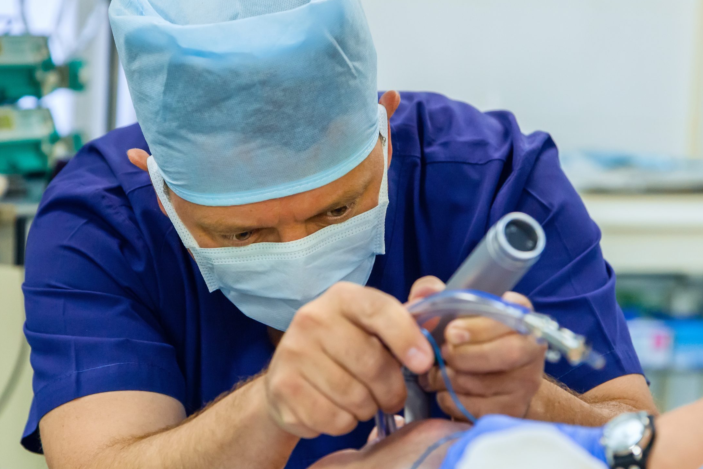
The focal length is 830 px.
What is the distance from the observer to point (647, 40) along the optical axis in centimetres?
327

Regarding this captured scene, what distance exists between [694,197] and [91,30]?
88.0 inches

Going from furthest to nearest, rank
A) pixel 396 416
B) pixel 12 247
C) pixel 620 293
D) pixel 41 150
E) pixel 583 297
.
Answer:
1. pixel 620 293
2. pixel 41 150
3. pixel 12 247
4. pixel 583 297
5. pixel 396 416

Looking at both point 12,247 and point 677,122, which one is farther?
point 677,122

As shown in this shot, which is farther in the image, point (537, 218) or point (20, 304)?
point (20, 304)

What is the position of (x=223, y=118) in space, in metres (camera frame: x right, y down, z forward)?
(-0.16, -0.14, 1.03)

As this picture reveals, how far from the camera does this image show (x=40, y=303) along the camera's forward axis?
1.25 meters

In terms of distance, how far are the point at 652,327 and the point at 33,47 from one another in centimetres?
225

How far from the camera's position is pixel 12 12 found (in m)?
2.84

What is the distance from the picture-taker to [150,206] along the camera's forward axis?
134 centimetres

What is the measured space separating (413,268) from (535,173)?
0.26 metres

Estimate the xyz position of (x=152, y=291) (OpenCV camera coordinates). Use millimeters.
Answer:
(-320, 91, 1332)

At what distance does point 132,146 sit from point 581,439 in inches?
38.7

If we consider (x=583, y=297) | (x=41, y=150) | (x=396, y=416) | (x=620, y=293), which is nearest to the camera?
(x=396, y=416)

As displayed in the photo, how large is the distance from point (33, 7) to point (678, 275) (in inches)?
98.6

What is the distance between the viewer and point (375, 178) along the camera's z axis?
1.18 m

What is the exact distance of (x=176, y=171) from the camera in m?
1.10

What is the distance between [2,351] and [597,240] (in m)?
1.55

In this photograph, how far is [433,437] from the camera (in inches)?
35.3

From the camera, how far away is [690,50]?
331 cm

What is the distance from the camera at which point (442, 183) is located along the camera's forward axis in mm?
1415

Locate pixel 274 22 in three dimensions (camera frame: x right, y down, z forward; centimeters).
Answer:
(-9, -26, 101)

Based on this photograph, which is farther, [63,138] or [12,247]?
[63,138]
